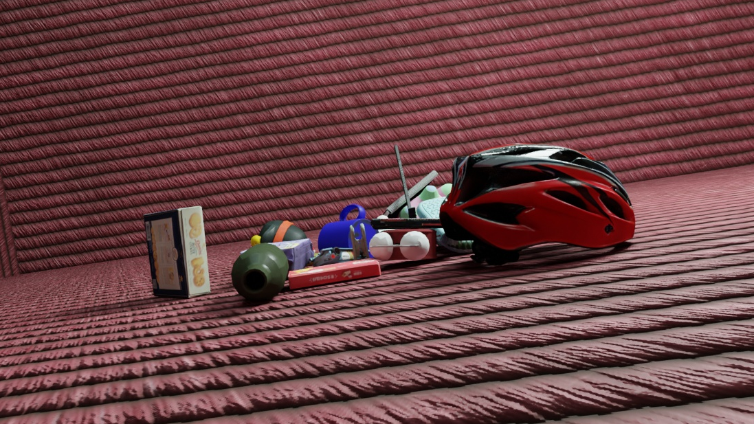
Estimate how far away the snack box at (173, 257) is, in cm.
104.8
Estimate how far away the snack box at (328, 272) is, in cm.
94.1
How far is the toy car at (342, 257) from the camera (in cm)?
103.1
